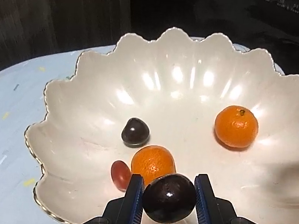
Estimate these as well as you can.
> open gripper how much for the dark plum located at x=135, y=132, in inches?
Close to 1.1 inches.
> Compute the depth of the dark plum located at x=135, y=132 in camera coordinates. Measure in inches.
The depth is 8.8 inches.
